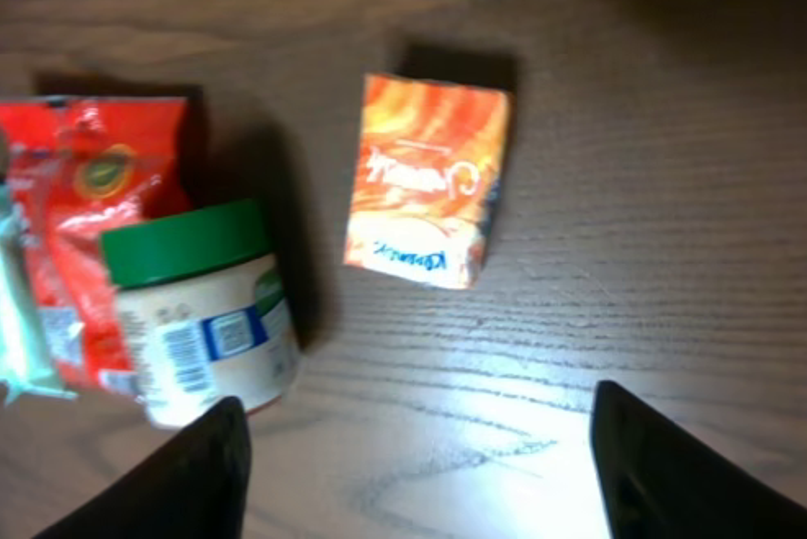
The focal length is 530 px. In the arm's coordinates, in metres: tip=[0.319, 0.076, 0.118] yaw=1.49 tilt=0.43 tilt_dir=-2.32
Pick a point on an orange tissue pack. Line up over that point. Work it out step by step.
Orange tissue pack: at (432, 122)
Spot straight below the gripper: (516, 279)
Error right in the image ≈ -0.026 m
Error up in the image ≈ 0.061 m
Image right, in the arm's axes = (cos(yaw), sin(yaw)) = (cos(1.49), sin(1.49)) = (0.081, 0.997)
Image up, in the arm's axes = (-sin(yaw), cos(yaw)) = (-0.997, 0.081)
Move = error right × image right + error up × image up = -0.026 × (0.081, 0.997) + 0.061 × (-0.997, 0.081) = (-0.063, -0.021) m
New position = tip + move = (0.319, 0.076) + (-0.063, -0.021) = (0.256, 0.055) m
Length of the move = √((-0.063)² + (-0.021)²) = 0.066 m
Lined up before moving (within 0.02 m)? 0.066 ≥ 0.02, so no
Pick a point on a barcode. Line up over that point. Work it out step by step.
Barcode: at (180, 339)
Spot straight below the gripper: (516, 279)
Error right in the image ≈ -0.113 m
Error up in the image ≈ -0.019 m
Image right, in the arm's axes = (cos(yaw), sin(yaw)) = (cos(1.49), sin(1.49)) = (0.081, 0.997)
Image up, in the arm's axes = (-sin(yaw), cos(yaw)) = (-0.997, 0.081)
Move = error right × image right + error up × image up = -0.113 × (0.081, 0.997) + (-0.019) × (-0.997, 0.081) = (0.010, -0.114) m
New position = tip + move = (0.319, 0.076) + (0.010, -0.114) = (0.329, -0.038) m
Length of the move = √(0.010² + (-0.114)²) = 0.114 m
Lined up before moving (within 0.02 m)? 0.114 ≥ 0.02, so no
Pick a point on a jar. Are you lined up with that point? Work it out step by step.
Jar: at (200, 295)
Spot straight below the gripper: (516, 279)
Error right in the image ≈ -0.107 m
Error up in the image ≈ -0.003 m
Image right, in the arm's axes = (cos(yaw), sin(yaw)) = (cos(1.49), sin(1.49)) = (0.081, 0.997)
Image up, in the arm's axes = (-sin(yaw), cos(yaw)) = (-0.997, 0.081)
Move = error right × image right + error up × image up = -0.107 × (0.081, 0.997) + (-0.003) × (-0.997, 0.081) = (-0.006, -0.107) m
New position = tip + move = (0.319, 0.076) + (-0.006, -0.107) = (0.313, -0.031) m
Length of the move = √((-0.006)² + (-0.107)²) = 0.107 m
Lined up (within 0.02 m)? 0.107 ≥ 0.02, so no
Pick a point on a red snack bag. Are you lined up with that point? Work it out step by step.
Red snack bag: at (94, 181)
Spot straight below the gripper: (516, 279)
Error right in the image ≈ -0.187 m
Error up in the image ≈ 0.037 m
Image right, in the arm's axes = (cos(yaw), sin(yaw)) = (cos(1.49), sin(1.49)) = (0.081, 0.997)
Image up, in the arm's axes = (-sin(yaw), cos(yaw)) = (-0.997, 0.081)
Move = error right × image right + error up × image up = -0.187 × (0.081, 0.997) + 0.037 × (-0.997, 0.081) = (-0.052, -0.183) m
New position = tip + move = (0.319, 0.076) + (-0.052, -0.183) = (0.267, -0.107) m
Length of the move = √((-0.052)² + (-0.183)²) = 0.190 m
Lined up (within 0.02 m)? 0.190 ≥ 0.02, so no
